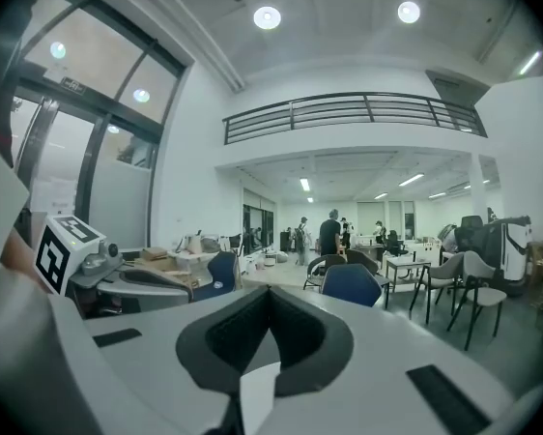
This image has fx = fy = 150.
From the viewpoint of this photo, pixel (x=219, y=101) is 3.2m away.
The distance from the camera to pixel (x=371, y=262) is 1.5m.
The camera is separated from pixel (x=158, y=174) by 2.1m.
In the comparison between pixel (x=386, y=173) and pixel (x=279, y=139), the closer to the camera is pixel (x=279, y=139).
